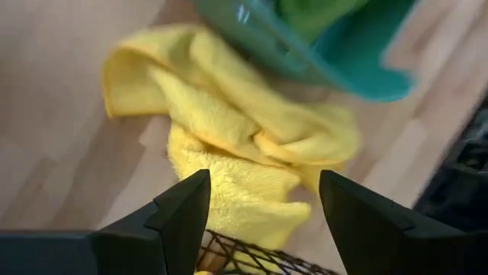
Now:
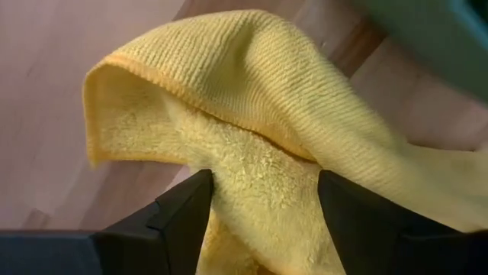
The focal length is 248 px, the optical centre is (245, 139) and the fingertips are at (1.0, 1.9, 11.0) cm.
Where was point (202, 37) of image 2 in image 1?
[170, 37]
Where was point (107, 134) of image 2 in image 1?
[117, 96]
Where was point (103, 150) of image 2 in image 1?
[114, 107]
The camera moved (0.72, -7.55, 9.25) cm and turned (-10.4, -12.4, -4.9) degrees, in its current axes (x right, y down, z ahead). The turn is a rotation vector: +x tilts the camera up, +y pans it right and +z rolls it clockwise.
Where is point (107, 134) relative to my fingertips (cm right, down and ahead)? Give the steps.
Match in image 1: (117, 96)
Lens distortion: small
With the camera's turn undone = (117, 96) rotated by (10.4, 12.4, 4.9) degrees = (180, 45)
Shift in y = 45 − 134 = -89 px
Pixels from centre = 45 − 139 = -94 px
Depth = (focal length × move down − pixels from centre × move ahead) ÷ shift = (248 × (-7.55) − (-94) × 9.25) ÷ (-89) = (-1872.4 − (-869.5)) ÷ (-89) = -1002.9 ÷ (-89) = 11.3 cm
Right of the camera = (x − centre x) × depth ÷ focal length = (107 − 245) × 11.3 ÷ 248 = -6.3 cm
Down from the camera = (y − centre y) × depth ÷ focal length = (134 − 139) × 11.3 ÷ 248 = -0.2 cm
Offset = (right, down, depth) − fingertips = (-6.3, -0.2, 11.3) − (1.0, 1.9, 11.0) = (-7.3, -2.1, 0.3) cm
Between the fingers? no
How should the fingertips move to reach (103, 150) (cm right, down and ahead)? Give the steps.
Match in image 1: (114, 107)
Lens distortion: small
With the camera's turn undone = (114, 107) rotated by (10.4, 12.4, 4.9) degrees = (177, 56)
Shift in y = 56 − 150 = -94 px
Pixels from centre = 56 − 139 = -83 px
Depth = (focal length × move down − pixels from centre × move ahead) ÷ shift = (248 × (-7.55) − (-83) × 9.25) ÷ (-94) = (-1872.4 − (-767.75)) ÷ (-94) = -1104.65 ÷ (-94) = 11.8 cm
Right of the camera = (x − centre x) × depth ÷ focal length = (103 − 245) × 11.8 ÷ 248 = -6.8 cm
Down from the camera = (y − centre y) × depth ÷ focal length = (150 − 139) × 11.8 ÷ 248 = 0.5 cm
Offset = (right, down, depth) − fingertips = (-6.8, 0.5, 11.8) − (1.0, 1.9, 11.0) = (-7.8, -1.4, 0.8) cm
Between the fingers? no
